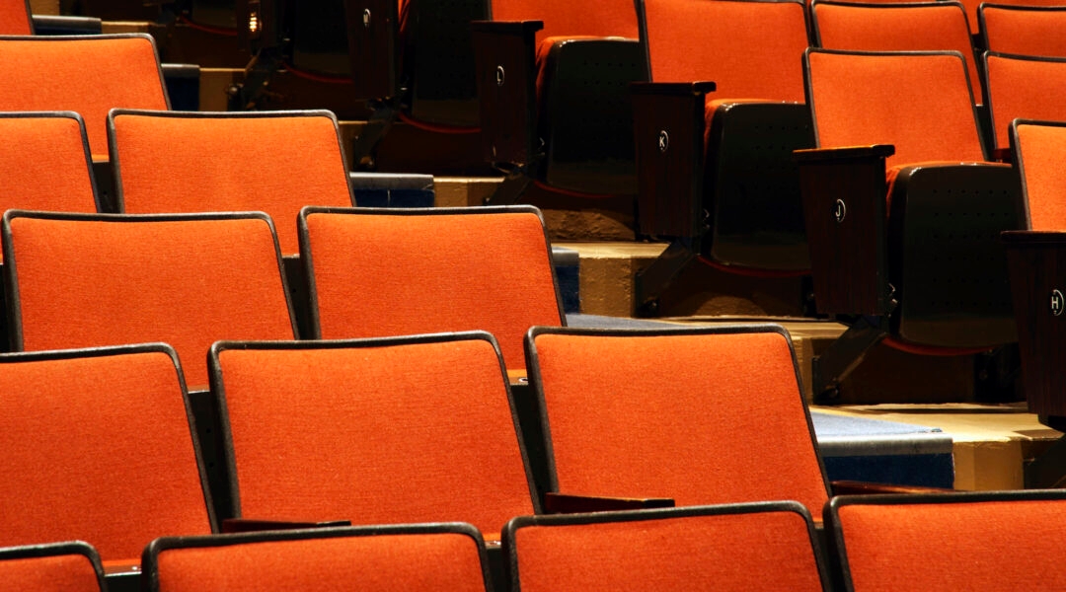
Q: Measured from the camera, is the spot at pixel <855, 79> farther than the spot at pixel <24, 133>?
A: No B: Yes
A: B
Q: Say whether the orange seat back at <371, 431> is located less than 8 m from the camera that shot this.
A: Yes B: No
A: A
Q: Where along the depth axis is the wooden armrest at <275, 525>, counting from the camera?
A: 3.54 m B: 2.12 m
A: A
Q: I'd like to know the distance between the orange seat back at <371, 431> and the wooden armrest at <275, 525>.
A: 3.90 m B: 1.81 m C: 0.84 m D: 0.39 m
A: D
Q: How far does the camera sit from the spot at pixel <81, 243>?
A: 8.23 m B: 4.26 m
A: B
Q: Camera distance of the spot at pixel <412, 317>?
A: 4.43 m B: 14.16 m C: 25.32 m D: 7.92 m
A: A
